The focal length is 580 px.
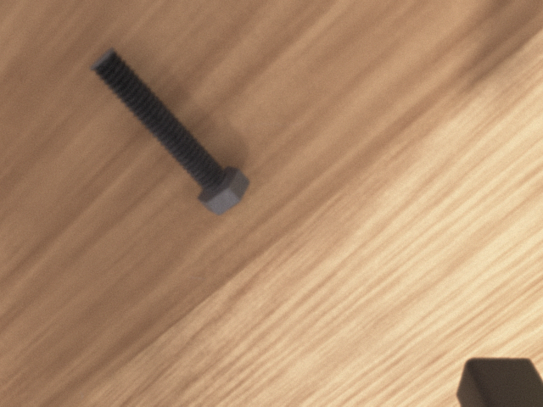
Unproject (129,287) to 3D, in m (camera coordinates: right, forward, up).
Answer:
(-0.033, 0.131, -0.019)

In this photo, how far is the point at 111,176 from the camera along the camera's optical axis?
0.382ft

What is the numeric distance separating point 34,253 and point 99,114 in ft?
0.12

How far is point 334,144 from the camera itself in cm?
11.7

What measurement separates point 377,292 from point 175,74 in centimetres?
7.1

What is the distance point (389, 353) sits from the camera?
150mm

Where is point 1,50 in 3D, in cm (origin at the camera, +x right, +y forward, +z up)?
(-4.9, 10.2, 2.8)

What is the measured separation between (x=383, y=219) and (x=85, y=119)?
66mm

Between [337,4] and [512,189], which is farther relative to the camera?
[512,189]

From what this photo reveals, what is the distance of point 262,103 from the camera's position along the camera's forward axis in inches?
4.37

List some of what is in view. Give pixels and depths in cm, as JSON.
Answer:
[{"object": "bolt", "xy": [172, 135], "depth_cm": 10.5}]

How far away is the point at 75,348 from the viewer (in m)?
0.14

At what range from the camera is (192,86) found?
0.11 meters

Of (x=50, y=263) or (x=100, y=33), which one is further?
(x=50, y=263)

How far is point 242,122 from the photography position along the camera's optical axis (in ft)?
0.37

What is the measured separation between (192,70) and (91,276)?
0.176 ft

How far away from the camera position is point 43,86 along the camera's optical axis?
106 millimetres
